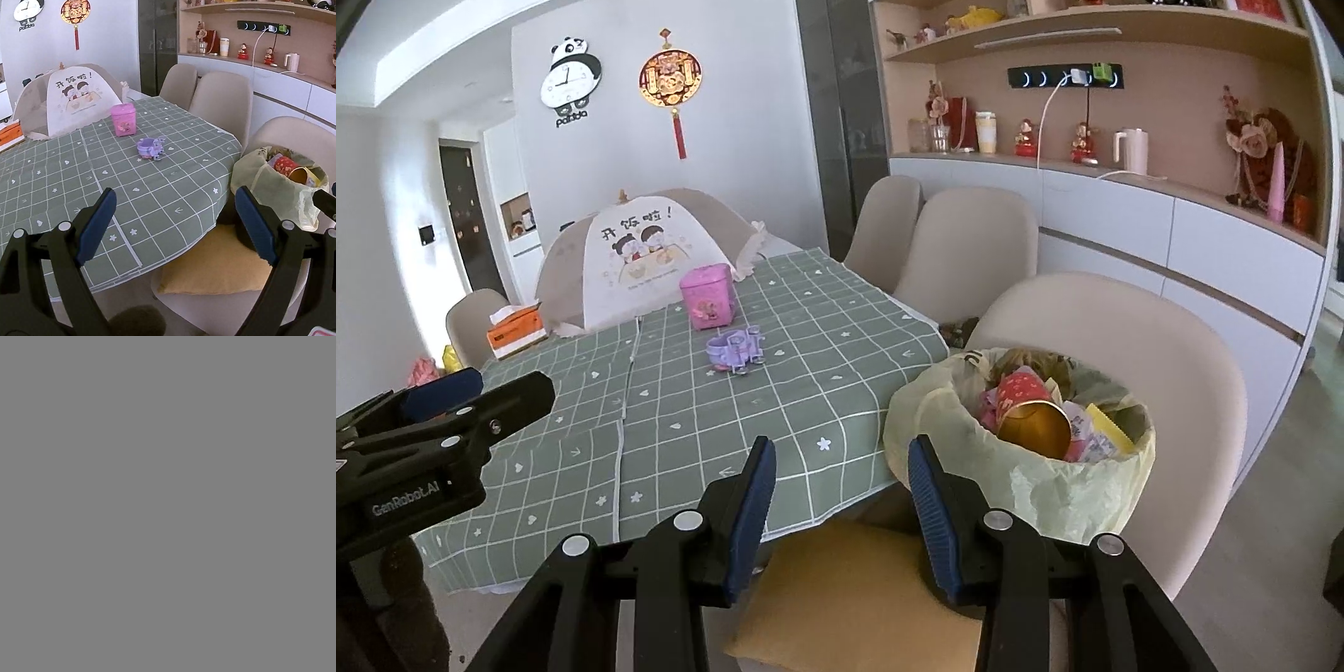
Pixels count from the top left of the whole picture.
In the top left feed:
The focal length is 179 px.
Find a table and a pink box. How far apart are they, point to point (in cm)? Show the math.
Table: at (32, 180), depth: about 38.1 cm
Pink box: at (123, 120), depth: about 54.6 cm
Difference across the image: about 30.3 cm
Depth difference = 54.6 - 38.1 = 16.5 cm
Total distance = sqrt(difference across the image^2 + depth difference^2) = sqrt(30.3^2 + 16.5^2) = 34.5 cm
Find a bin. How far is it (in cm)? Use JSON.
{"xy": [249, 174], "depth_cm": 39.0}
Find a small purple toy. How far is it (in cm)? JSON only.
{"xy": [151, 148], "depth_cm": 45.5}
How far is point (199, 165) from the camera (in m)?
0.457
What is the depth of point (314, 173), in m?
0.393
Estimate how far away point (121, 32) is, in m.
1.918
